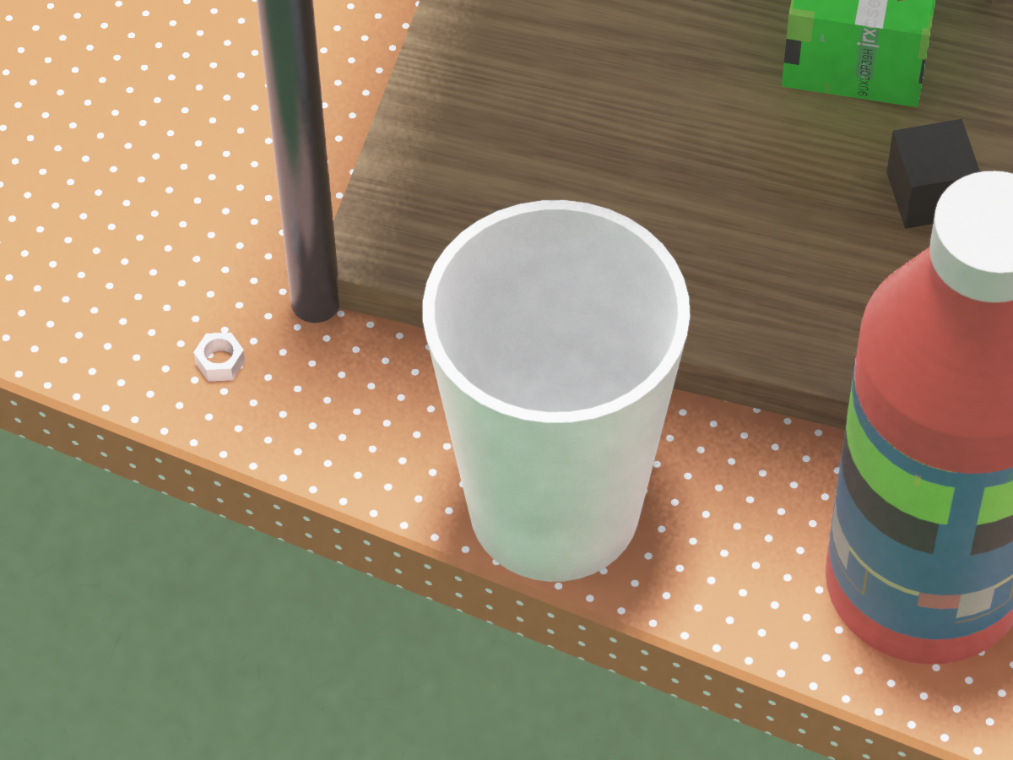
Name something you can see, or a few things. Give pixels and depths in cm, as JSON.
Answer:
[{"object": "cup", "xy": [555, 347], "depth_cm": 94.2}]

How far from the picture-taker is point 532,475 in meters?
0.891

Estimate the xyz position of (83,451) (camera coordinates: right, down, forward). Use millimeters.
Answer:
(-128, 22, 1004)

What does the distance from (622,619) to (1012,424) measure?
0.158 metres

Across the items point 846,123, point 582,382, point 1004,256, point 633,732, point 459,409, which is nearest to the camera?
point 1004,256

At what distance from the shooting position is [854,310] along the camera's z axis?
984 millimetres

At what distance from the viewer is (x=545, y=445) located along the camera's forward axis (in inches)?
34.34

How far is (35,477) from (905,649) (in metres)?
1.154

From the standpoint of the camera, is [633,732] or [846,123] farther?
[633,732]

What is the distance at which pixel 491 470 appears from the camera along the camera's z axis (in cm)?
89.9

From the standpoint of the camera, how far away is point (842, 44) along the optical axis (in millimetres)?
1005

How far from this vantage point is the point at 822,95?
1.027 metres

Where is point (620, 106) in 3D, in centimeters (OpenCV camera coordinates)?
(3.5, -8.4, 102.6)

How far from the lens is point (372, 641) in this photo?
6.409ft

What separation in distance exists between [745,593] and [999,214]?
0.184m

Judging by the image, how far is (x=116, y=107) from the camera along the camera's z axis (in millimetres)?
1046

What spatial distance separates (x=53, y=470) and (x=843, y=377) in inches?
43.81

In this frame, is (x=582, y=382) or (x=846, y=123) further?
(x=846, y=123)
